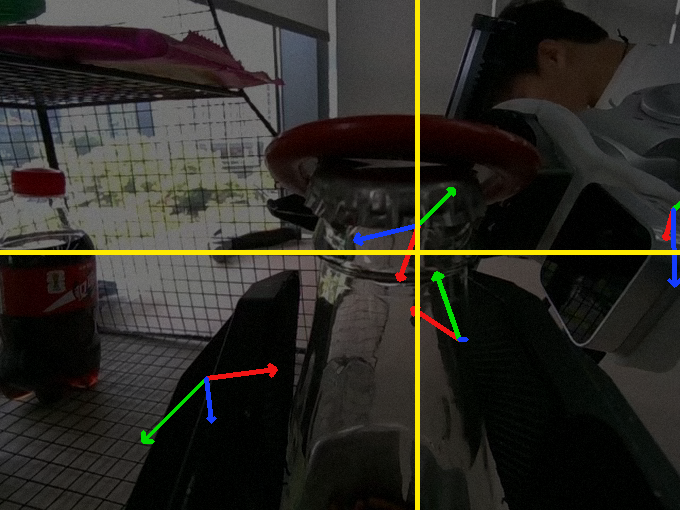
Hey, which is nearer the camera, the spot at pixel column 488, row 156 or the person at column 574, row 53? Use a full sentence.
Checking the spot at pixel column 488, row 156 against the person at column 574, row 53, the one with less depth is the spot at pixel column 488, row 156.
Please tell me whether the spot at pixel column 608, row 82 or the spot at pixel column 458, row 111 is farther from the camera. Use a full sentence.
Depth comparison of the spot at pixel column 608, row 82 and the spot at pixel column 458, row 111: the farther is the spot at pixel column 608, row 82.
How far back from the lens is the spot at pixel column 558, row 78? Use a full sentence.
Seen from the camera, the spot at pixel column 558, row 78 lies at a depth of 0.824 metres.
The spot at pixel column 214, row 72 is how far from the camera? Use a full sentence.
The distance from the camera to the spot at pixel column 214, row 72 is 0.223 metres.
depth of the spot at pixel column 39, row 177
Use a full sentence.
The spot at pixel column 39, row 177 lies at roughly 0.265 metres from the camera.
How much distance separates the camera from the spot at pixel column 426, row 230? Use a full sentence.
Seen from the camera, the spot at pixel column 426, row 230 lies at a depth of 0.071 metres.
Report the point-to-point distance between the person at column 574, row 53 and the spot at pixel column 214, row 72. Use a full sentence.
The distance from the person at column 574, row 53 to the spot at pixel column 214, row 72 is 0.846 metres.
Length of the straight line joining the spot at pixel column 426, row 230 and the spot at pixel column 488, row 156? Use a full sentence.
Measured in 3D, the distance from the spot at pixel column 426, row 230 to the spot at pixel column 488, row 156 is 0.015 metres.
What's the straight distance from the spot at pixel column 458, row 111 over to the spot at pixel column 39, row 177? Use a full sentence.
distance from the spot at pixel column 458, row 111 to the spot at pixel column 39, row 177 is roughly 0.262 metres
